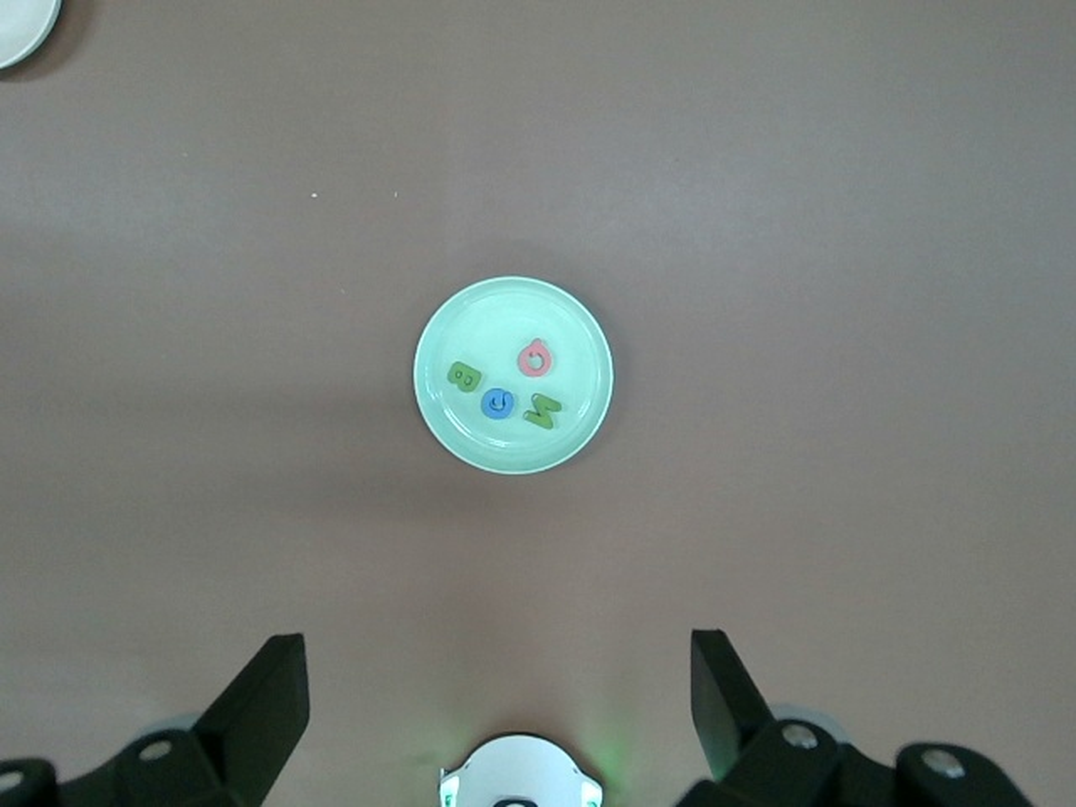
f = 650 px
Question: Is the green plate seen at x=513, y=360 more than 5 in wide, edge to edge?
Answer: Yes

